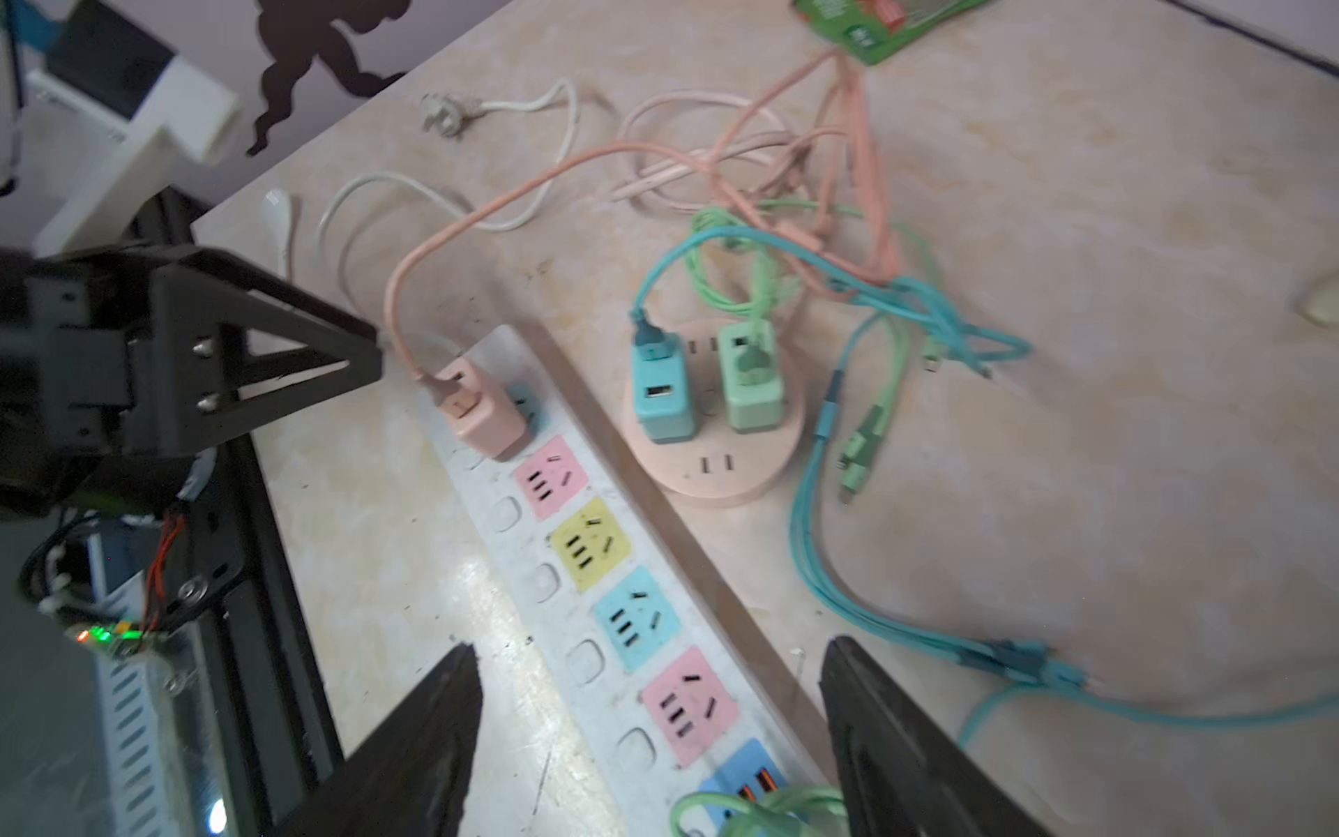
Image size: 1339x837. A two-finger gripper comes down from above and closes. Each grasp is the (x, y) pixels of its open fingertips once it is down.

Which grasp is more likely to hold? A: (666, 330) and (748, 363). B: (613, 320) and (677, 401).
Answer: B

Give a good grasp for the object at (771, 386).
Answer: [[606, 382], [806, 349]]

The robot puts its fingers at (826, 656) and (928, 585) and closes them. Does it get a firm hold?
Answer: Yes

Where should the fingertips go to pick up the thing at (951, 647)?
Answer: [[794, 609], [854, 569]]

